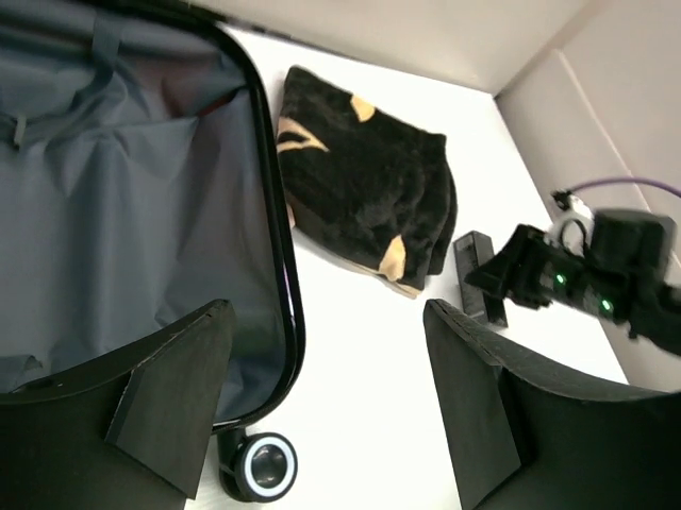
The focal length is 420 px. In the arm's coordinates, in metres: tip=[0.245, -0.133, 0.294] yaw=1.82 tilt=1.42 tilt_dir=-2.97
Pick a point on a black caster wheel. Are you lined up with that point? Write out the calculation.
Black caster wheel: at (259, 464)
Where the gripper would land if lowered vertically: (191, 418)
Gap right in the image ≈ 0.053 m
Gap up in the image ≈ -0.037 m
Image right, in the arm's axes = (cos(yaw), sin(yaw)) = (cos(1.82), sin(1.82)) = (-0.247, 0.969)
Image up, in the arm's axes = (-sin(yaw), cos(yaw)) = (-0.969, -0.247)
Move = gap right × image right + gap up × image up = 0.053 × (-0.247, 0.969) + (-0.037) × (-0.969, -0.247) = (0.023, 0.060) m
Goal = tip + move = (0.245, -0.133) + (0.023, 0.060) = (0.268, -0.073) m
Distance to move = √(0.023² + 0.060²) = 0.064 m
Lined up (within 0.02 m)? 0.064 ≥ 0.02, so no
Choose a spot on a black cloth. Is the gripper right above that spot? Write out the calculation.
Black cloth: at (369, 183)
Where the gripper would land if lowered vertically: (191, 418)
Gap right in the image ≈ 0.154 m
Gap up in the image ≈ 0.276 m
Image right, in the arm's axes = (cos(yaw), sin(yaw)) = (cos(1.82), sin(1.82)) = (-0.247, 0.969)
Image up, in the arm's axes = (-sin(yaw), cos(yaw)) = (-0.969, -0.247)
Move = gap right × image right + gap up × image up = 0.154 × (-0.247, 0.969) + 0.276 × (-0.969, -0.247) = (-0.305, 0.081) m
Goal = tip + move = (0.245, -0.133) + (-0.305, 0.081) = (-0.060, -0.052) m
Distance to move = √((-0.305)² + 0.081²) = 0.316 m
Lined up (within 0.02 m)? 0.316 ≥ 0.02, so no
